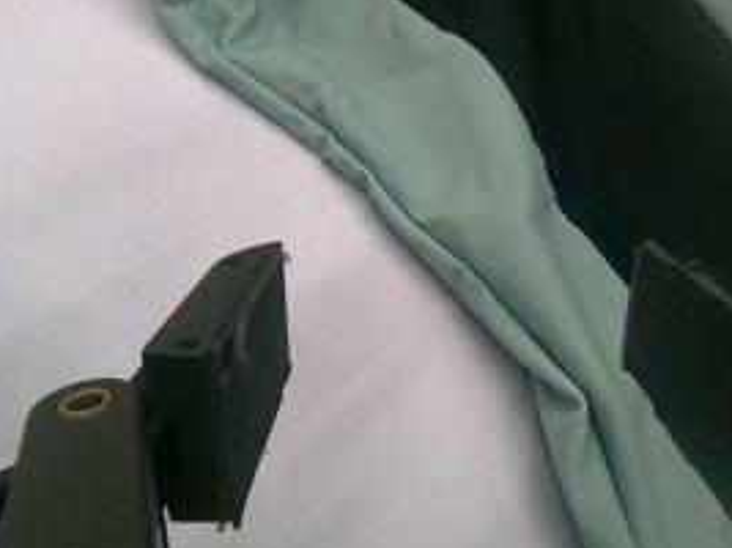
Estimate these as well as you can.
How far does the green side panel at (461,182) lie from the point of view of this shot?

about 19.0 centimetres

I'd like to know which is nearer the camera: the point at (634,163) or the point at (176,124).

the point at (176,124)

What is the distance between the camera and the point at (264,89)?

about 20.8 centimetres

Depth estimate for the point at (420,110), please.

about 20.8 centimetres

